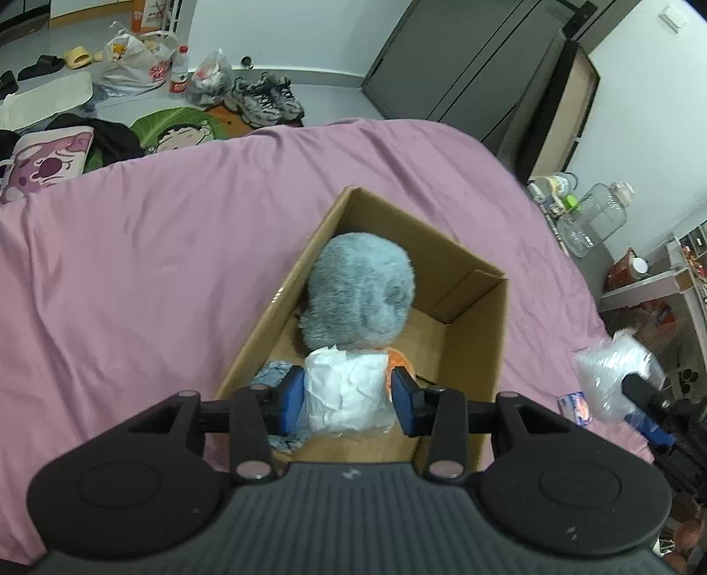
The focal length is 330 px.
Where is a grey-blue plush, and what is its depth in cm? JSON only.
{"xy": [362, 278], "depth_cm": 22.3}
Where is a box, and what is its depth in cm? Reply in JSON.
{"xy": [450, 338], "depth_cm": 29.8}
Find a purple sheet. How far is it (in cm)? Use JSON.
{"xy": [141, 272], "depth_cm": 23.4}
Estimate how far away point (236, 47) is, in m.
0.92
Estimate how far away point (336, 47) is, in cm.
113.0
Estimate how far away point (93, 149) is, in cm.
66.3
